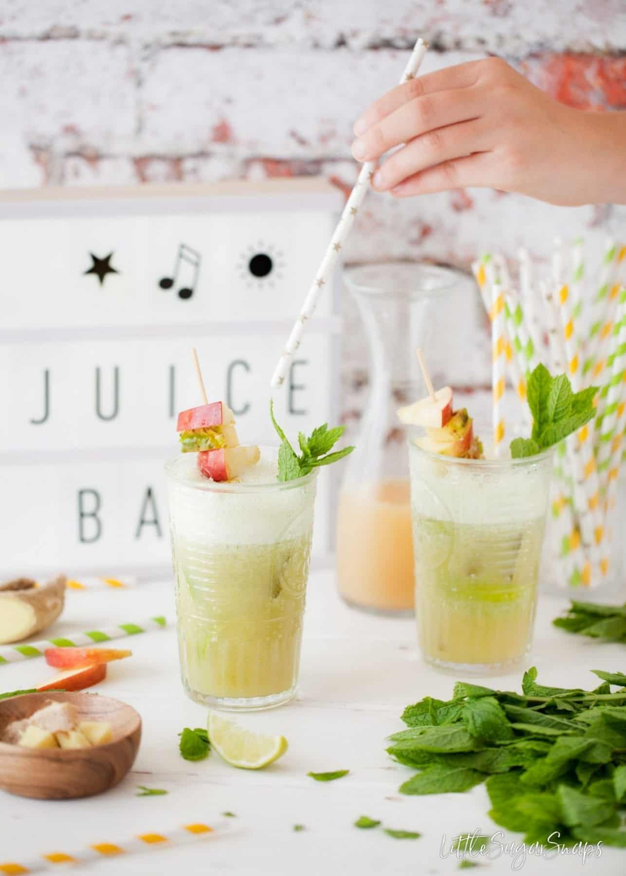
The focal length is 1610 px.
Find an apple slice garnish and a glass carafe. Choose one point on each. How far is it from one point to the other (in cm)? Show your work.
Apple slice garnish: pixel (82, 657), depth ≈ 85.5 cm
Glass carafe: pixel (381, 431), depth ≈ 94.8 cm
Gap across the image ≈ 20.3 cm
Depth gap = 94.8 - 85.5 = 9.3 cm
Straight-line distance = √(gap across the image² + depth gap²) = √(20.3² + 9.3²) = 22.3 cm
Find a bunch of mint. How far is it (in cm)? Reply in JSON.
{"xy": [553, 411], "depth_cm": 84.2}
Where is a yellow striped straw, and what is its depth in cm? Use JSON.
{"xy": [497, 367], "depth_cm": 92.3}
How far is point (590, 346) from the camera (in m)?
0.975
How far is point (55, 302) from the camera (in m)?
0.980
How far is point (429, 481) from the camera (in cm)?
84.8
